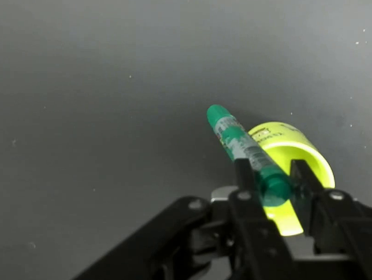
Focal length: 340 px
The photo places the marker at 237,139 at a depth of 22.4 cm.
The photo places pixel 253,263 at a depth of 8.4 cm.
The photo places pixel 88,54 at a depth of 38.4 cm.
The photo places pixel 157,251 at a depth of 9.7 cm.
